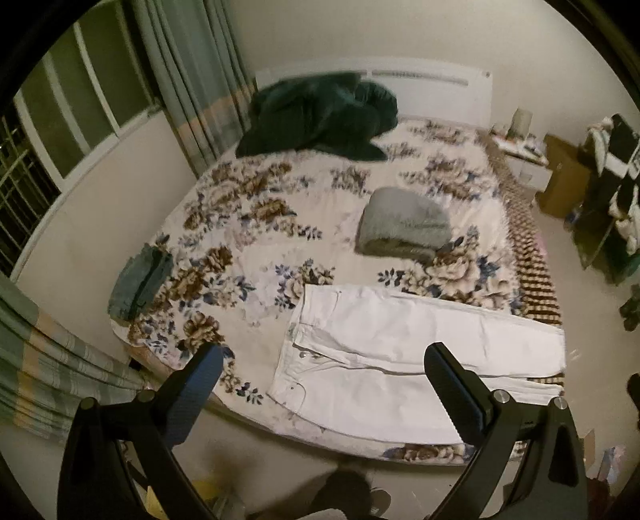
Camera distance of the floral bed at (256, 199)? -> 1.014 m
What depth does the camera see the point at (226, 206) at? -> 1.021 m
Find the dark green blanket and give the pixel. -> (320, 116)
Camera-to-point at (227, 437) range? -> 0.875 m
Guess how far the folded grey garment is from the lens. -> 0.689 m
